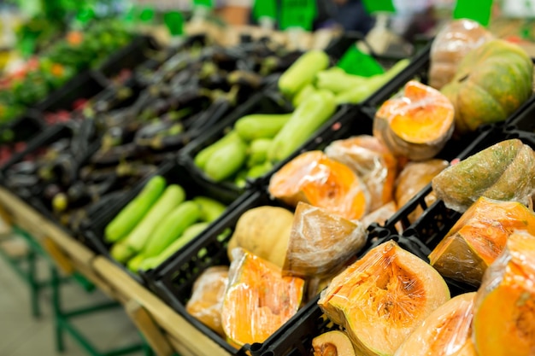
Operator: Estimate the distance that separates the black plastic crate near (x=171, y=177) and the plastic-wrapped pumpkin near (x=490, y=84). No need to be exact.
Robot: 3 ft
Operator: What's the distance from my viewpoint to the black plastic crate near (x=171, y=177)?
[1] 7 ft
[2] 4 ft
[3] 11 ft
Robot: 1
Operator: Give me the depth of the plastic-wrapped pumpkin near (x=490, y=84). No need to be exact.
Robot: 5 ft
